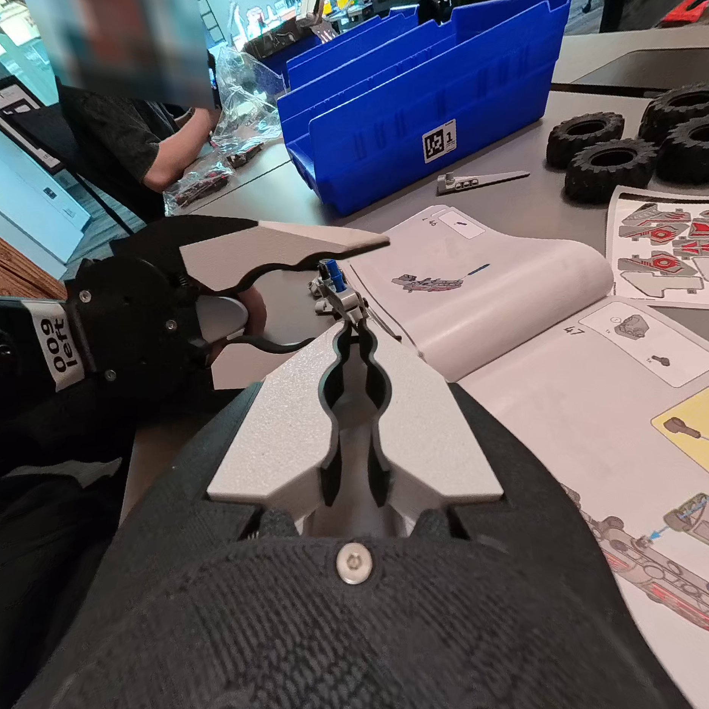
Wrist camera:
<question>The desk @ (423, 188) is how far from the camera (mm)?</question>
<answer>Approximately 350 millimetres.</answer>
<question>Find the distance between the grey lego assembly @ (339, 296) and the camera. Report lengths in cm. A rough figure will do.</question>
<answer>Maybe 15 centimetres.</answer>
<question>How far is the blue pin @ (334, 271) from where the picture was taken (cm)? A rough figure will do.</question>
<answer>That's 15 centimetres.</answer>
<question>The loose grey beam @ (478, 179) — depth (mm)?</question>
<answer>Roughly 313 millimetres.</answer>
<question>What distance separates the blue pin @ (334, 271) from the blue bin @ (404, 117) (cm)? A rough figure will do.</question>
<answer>That's roughly 26 centimetres.</answer>
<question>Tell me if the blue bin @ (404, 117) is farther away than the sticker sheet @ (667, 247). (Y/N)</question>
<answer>Y.</answer>
